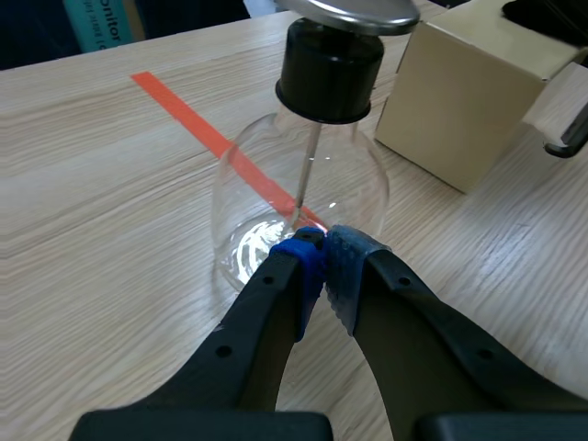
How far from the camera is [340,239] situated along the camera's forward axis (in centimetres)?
11.6

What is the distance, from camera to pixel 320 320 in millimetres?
210

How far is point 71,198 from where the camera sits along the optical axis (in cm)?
24.5

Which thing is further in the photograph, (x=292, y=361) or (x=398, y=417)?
(x=292, y=361)

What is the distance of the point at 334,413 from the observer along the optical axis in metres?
0.180

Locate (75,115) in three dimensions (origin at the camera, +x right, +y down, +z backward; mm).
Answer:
(-186, -96, -301)

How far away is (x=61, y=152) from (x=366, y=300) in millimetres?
272

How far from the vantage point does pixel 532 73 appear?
22.5cm

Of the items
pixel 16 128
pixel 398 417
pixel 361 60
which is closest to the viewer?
pixel 398 417

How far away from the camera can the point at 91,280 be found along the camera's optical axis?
0.209 m

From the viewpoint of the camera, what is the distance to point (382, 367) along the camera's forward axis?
0.313ft

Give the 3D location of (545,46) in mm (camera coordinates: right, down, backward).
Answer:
(176, -129, -253)

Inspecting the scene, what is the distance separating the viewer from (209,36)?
0.420 meters

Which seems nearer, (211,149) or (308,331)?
(308,331)

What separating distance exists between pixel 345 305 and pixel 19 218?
8.96 inches

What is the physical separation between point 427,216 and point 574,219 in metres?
0.130
